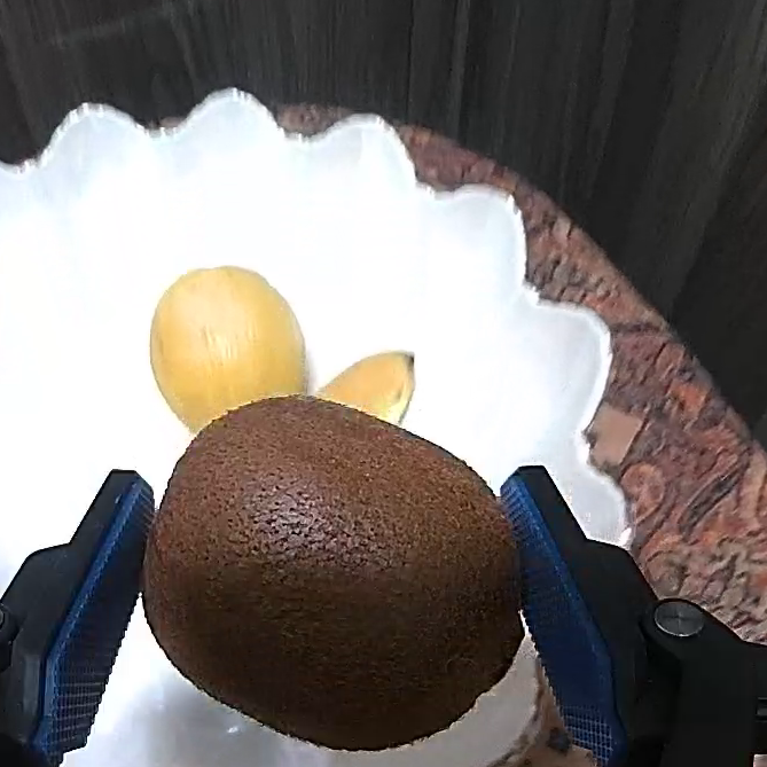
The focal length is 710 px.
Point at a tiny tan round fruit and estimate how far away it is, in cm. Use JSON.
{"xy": [222, 334], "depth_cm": 22.7}
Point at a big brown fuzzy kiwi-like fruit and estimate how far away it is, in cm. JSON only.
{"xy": [330, 572], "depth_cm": 8.7}
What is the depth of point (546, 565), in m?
0.09
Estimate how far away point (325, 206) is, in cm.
28.1
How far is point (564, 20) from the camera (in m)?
0.40
